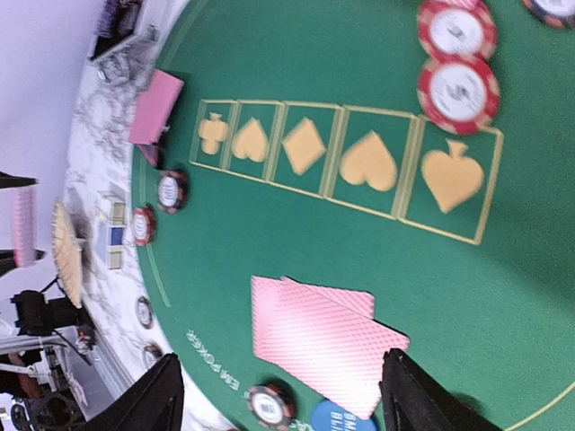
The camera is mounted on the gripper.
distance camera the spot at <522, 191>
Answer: 11.3cm
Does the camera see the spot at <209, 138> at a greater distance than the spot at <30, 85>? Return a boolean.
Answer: False
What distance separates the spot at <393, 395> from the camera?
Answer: 8.2cm
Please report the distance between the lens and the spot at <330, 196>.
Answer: 17.7cm
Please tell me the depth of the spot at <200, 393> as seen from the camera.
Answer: 26.7cm
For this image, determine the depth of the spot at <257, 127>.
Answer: 21.2cm
